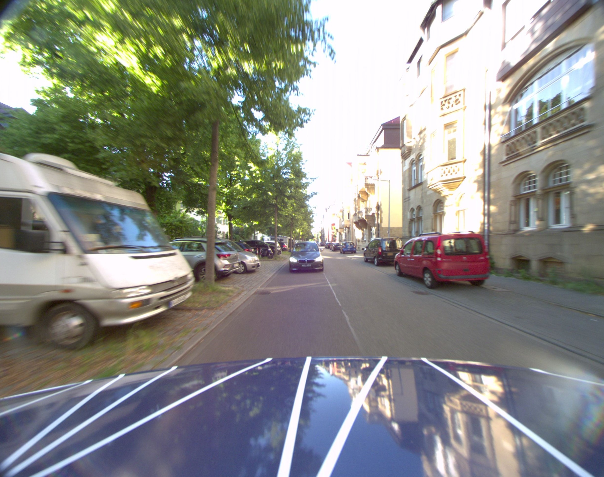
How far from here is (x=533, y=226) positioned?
768 cm

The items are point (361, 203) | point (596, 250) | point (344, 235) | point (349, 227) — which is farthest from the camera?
point (344, 235)

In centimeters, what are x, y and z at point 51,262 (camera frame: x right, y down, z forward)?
(-308, 30, 286)

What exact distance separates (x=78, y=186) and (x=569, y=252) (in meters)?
11.8

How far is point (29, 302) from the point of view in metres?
2.86

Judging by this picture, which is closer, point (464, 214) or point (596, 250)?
point (596, 250)

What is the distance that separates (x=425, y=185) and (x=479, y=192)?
15.8 feet

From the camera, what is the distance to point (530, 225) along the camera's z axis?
802 centimetres

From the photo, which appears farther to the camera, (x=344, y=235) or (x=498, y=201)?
(x=344, y=235)

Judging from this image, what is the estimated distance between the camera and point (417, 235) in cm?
1551

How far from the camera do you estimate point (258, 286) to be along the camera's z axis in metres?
8.56

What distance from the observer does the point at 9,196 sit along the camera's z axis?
2.89 m

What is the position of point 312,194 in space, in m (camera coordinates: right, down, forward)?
(1.04, -4.08, 20.88)

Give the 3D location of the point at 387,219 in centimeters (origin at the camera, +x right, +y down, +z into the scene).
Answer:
(949, -203, 2437)

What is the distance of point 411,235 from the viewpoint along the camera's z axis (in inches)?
650

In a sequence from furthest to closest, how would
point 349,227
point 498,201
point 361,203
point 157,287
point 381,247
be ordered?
point 349,227 → point 361,203 → point 381,247 → point 498,201 → point 157,287

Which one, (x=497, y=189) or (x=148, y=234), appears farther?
(x=497, y=189)

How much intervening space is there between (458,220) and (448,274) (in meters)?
6.26

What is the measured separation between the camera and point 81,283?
2937mm

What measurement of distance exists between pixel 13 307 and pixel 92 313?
874 mm

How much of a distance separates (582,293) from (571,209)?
274 centimetres

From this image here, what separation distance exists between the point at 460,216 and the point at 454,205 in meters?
0.62

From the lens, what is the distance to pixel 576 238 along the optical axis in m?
6.10
